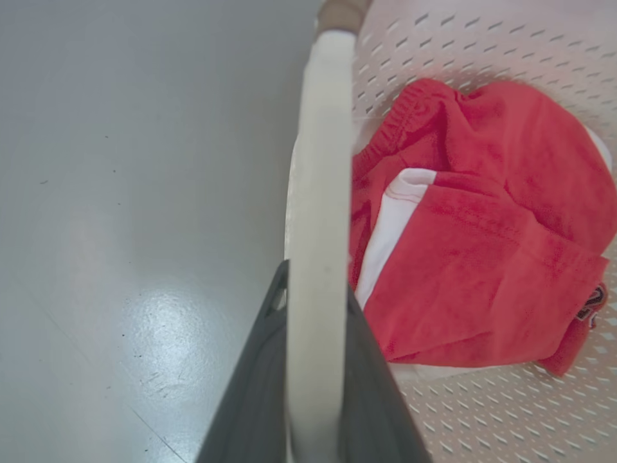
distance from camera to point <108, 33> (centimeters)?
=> 18.5 cm.
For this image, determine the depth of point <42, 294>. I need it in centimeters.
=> 18.5 cm.
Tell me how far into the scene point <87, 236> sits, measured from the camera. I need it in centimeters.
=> 19.0 cm.
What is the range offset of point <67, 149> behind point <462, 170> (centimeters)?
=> 3.8 cm.
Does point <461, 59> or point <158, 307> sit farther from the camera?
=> Point <158, 307>.
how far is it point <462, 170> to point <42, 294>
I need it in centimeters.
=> 24.6 cm.
